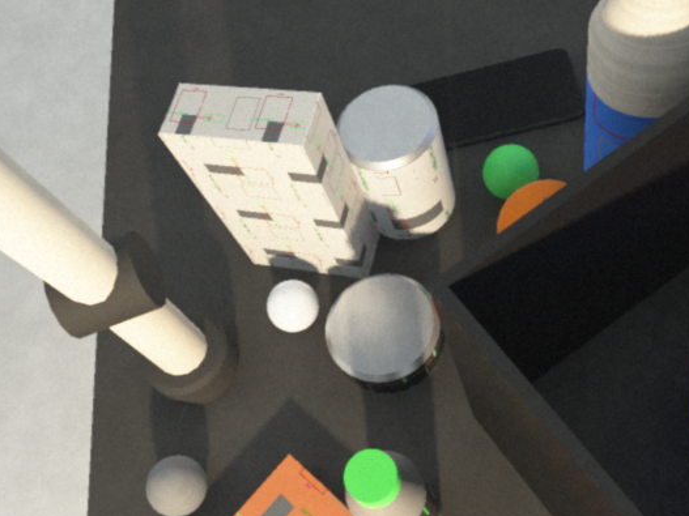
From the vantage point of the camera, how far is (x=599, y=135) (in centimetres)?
52.7

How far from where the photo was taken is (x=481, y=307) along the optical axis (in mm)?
428

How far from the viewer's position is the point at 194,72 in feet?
2.621

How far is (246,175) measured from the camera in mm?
543

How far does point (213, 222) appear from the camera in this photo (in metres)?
0.711

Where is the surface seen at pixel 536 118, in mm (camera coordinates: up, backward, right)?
(115, -671, 158)

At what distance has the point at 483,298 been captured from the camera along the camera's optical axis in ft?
1.378

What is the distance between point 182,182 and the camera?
2.427ft

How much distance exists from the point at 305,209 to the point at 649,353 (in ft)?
0.852

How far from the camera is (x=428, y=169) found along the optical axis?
22.88 inches

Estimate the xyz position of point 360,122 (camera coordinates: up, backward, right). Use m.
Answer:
(0.097, -0.583, 0.011)
